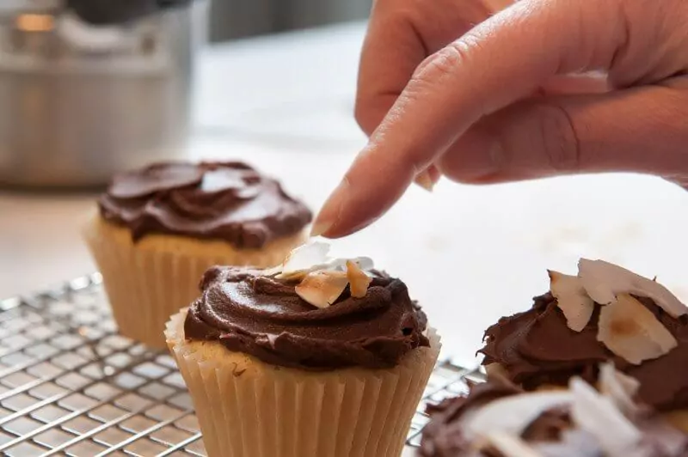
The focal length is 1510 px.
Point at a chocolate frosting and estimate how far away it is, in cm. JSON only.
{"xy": [304, 324], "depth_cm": 37.2}
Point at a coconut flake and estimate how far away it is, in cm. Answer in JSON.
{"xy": [512, 412], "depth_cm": 30.6}
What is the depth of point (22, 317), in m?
0.472
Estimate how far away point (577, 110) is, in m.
0.364
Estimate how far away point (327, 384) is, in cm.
37.1
